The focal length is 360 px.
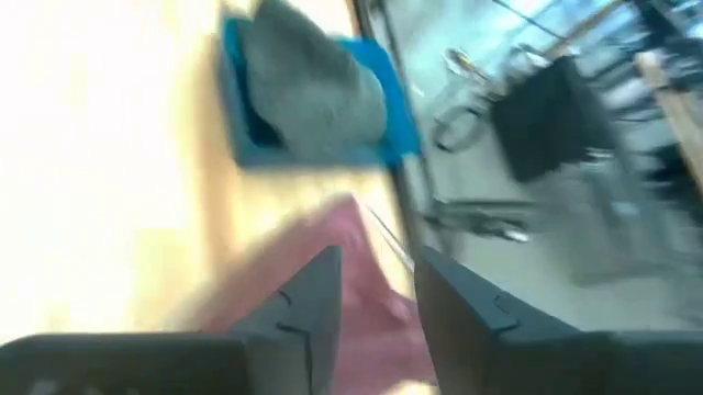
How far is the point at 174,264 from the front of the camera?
1.126ft

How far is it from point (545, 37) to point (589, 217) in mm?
2012

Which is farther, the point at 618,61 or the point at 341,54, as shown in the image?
the point at 618,61

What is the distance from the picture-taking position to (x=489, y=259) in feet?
6.274

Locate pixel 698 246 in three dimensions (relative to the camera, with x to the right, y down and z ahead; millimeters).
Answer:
(1907, 257, 1940)

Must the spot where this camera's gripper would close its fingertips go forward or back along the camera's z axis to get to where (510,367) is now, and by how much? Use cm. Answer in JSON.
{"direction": "back", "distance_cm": 5.2}

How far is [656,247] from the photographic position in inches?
77.09

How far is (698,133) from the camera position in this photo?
1.799m

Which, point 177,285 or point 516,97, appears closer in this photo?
point 177,285

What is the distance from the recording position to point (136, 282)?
0.321 meters

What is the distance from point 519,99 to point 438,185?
0.847 m

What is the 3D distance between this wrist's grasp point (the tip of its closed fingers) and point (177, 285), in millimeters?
295

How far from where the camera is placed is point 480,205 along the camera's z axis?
150.0 centimetres

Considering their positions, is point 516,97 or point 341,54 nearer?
point 341,54

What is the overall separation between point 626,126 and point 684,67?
396mm

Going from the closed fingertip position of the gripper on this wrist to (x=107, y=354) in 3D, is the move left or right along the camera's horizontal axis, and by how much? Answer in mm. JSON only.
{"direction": "left", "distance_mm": 34}

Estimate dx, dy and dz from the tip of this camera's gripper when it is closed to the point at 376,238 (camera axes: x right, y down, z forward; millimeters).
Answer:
(25, 35, 381)

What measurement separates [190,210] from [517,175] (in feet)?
7.525

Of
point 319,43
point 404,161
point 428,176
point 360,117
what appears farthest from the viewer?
point 428,176

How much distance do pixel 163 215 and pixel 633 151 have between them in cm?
270.8

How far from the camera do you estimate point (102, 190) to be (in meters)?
0.332

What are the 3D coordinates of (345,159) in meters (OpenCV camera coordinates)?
(-0.007, -0.051, 0.460)

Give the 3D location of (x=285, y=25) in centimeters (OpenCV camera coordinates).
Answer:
(-7.0, -18.6, 37.9)

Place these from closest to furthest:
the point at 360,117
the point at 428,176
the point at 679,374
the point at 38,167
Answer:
the point at 679,374 < the point at 38,167 < the point at 360,117 < the point at 428,176

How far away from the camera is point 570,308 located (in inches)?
85.55

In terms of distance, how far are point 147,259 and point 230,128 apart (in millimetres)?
168

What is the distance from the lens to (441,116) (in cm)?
207.0
